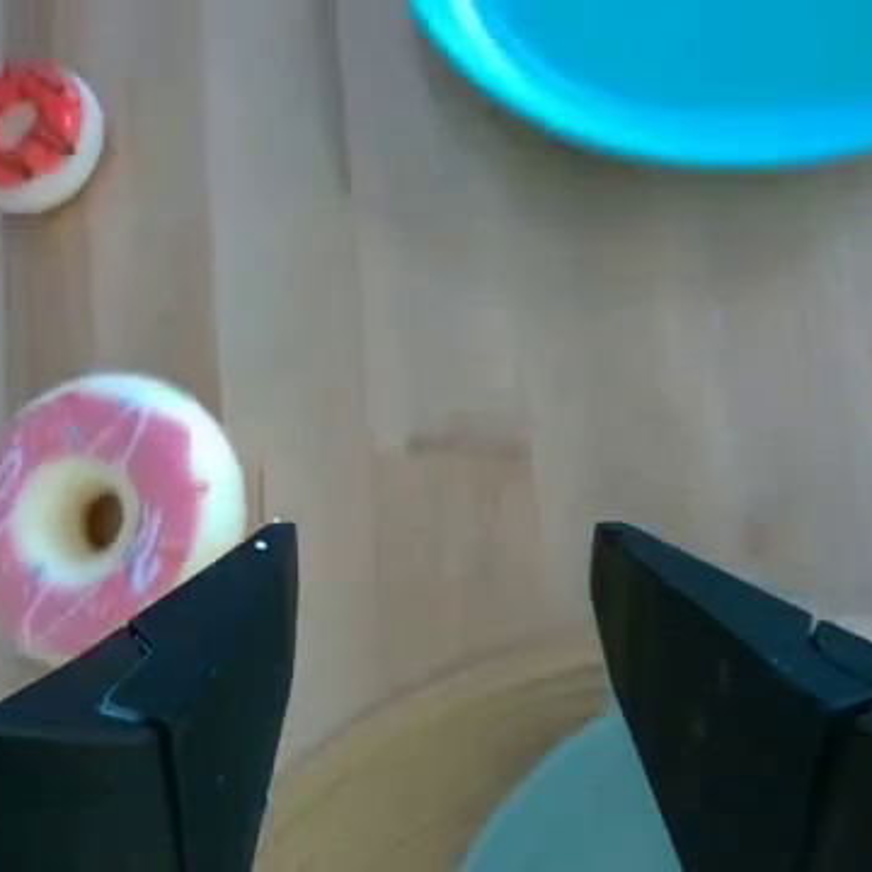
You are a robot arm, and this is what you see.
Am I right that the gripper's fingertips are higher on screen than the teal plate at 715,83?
No.
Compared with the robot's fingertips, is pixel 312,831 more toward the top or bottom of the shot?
Pixel 312,831 is closer to the bottom edge than the robot's fingertips.
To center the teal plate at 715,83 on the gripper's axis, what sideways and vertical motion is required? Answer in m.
Move 0.078 meters right and 0.070 meters up.
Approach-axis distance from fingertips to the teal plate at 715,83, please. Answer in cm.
That'd be 13.4 centimeters.
